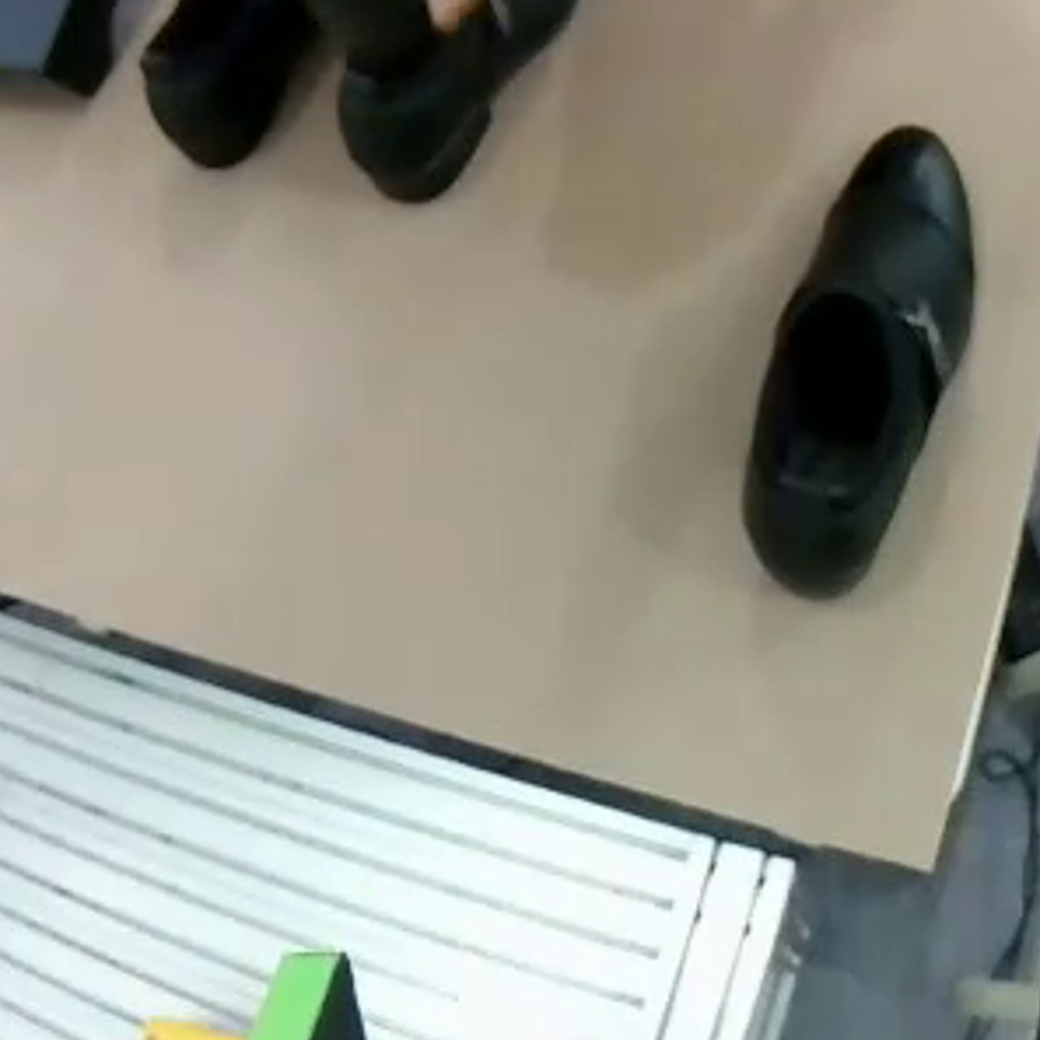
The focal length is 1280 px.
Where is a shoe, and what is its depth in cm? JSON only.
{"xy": [873, 334], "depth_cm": 60.2}
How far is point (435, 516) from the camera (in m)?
0.67
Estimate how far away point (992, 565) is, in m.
0.62
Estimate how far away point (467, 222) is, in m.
0.72
